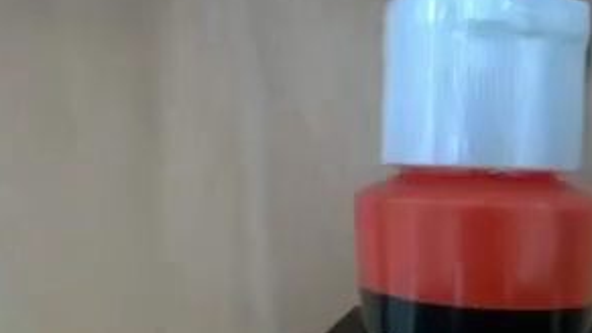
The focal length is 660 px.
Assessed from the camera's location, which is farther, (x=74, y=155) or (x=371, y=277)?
(x=74, y=155)

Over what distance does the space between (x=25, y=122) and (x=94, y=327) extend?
49 mm

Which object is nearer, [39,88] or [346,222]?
[346,222]

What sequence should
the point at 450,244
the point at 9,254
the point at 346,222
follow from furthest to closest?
1. the point at 9,254
2. the point at 346,222
3. the point at 450,244

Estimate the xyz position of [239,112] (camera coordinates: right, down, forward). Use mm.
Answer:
(-11, -11, 144)

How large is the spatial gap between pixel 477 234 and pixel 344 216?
6.2cm

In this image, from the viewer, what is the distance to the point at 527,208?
0.242 feet

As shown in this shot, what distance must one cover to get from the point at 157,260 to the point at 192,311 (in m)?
0.01

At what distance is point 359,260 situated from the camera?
87 mm

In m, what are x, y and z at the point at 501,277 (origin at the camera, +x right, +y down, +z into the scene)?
(0.024, 0.013, 0.073)

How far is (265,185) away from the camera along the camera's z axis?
141 millimetres

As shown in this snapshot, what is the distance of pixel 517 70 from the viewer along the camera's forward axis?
7.9 cm

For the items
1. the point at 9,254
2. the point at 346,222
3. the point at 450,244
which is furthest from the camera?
the point at 9,254

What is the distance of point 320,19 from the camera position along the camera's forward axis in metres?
0.14

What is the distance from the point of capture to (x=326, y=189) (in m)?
0.14

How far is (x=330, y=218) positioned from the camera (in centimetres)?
13.6

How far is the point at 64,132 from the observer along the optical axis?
156mm

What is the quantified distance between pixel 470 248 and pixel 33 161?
0.377ft

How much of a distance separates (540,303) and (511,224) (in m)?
0.01

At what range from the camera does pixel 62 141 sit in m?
0.16

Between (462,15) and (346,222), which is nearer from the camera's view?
(462,15)

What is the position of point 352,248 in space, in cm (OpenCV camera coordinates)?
(1.2, 1.7, 13.4)

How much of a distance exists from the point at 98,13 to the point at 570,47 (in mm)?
110
